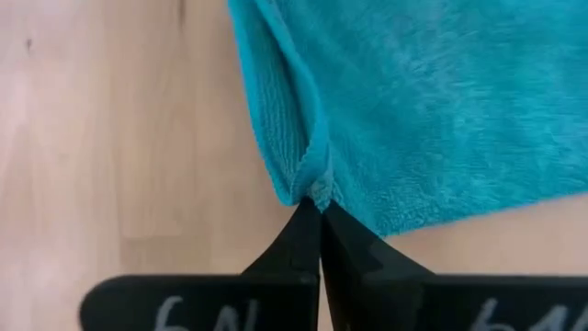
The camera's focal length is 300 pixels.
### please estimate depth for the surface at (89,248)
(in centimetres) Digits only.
15.4

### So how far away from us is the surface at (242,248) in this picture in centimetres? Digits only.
15.0

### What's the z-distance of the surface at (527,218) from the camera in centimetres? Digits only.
14.3

